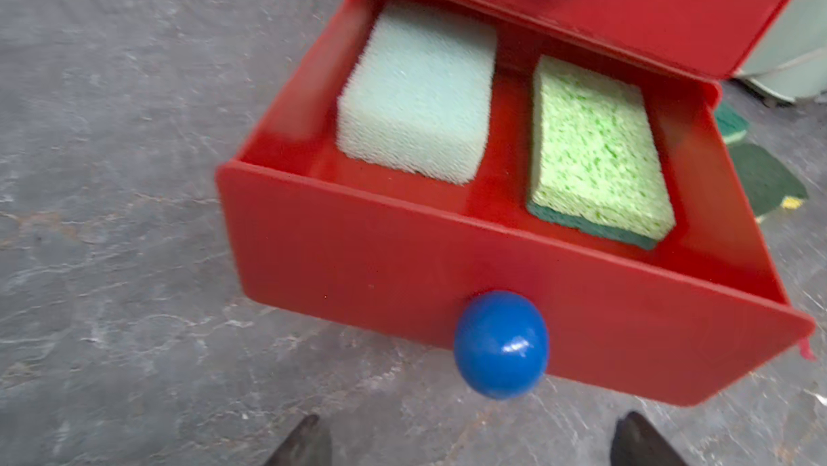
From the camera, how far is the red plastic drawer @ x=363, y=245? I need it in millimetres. 140
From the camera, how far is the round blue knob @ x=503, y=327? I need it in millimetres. 134
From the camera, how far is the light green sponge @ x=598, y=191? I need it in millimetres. 222
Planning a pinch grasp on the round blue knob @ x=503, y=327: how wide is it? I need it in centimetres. 2.8
